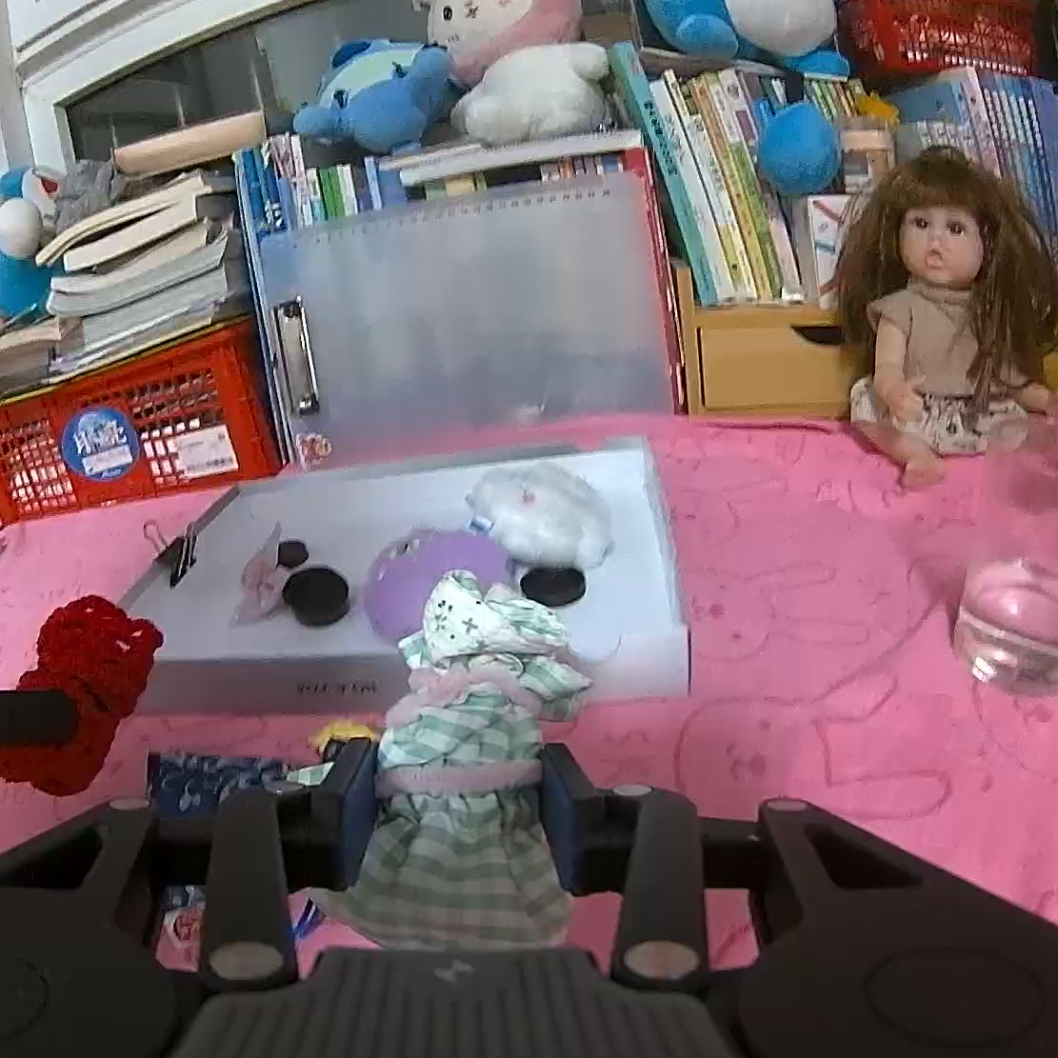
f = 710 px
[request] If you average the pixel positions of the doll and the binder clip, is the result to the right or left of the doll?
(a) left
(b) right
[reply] (a) left
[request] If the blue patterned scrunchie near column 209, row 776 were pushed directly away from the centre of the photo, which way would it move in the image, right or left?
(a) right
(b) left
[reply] (b) left
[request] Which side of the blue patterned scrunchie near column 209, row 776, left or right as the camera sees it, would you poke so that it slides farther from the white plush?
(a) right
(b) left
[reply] (a) right
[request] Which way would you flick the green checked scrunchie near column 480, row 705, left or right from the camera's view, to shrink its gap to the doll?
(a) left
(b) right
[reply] (b) right
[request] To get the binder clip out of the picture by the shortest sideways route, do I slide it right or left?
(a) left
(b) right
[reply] (a) left
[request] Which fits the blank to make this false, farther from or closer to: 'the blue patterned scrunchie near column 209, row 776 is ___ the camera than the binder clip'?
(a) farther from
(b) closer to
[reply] (a) farther from
